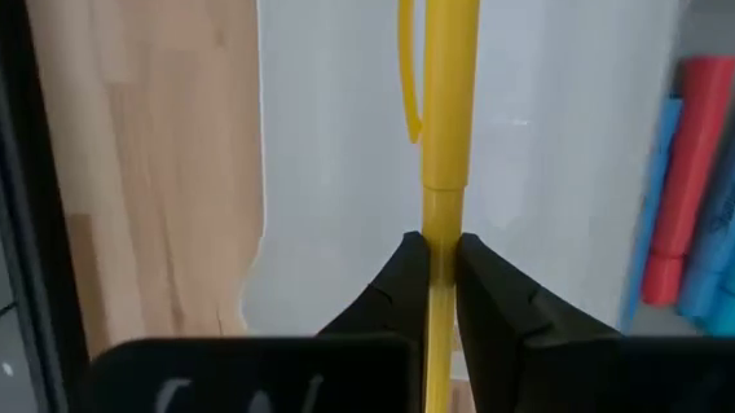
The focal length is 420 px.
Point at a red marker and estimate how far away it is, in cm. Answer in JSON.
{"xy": [708, 75], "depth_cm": 18.1}
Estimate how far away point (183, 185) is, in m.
0.233
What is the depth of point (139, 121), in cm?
22.6
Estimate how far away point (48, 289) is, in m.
0.237
